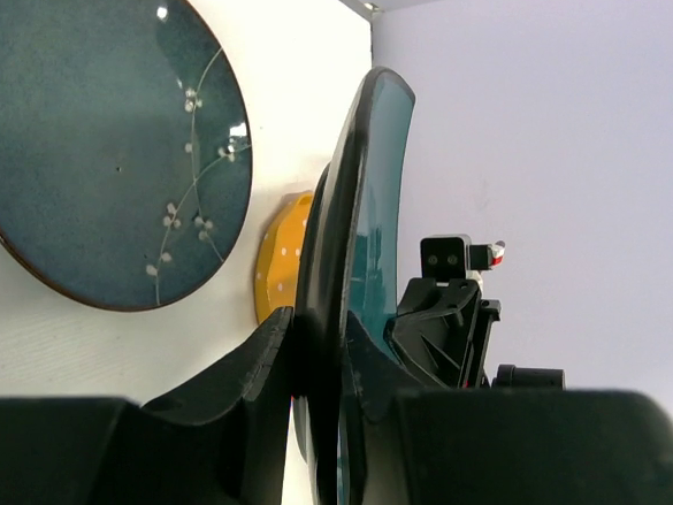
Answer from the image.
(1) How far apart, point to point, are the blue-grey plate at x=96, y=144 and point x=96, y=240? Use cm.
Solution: 5.7cm
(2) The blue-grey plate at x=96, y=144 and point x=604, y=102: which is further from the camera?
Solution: point x=604, y=102
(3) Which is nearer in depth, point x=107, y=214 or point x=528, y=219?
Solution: point x=107, y=214
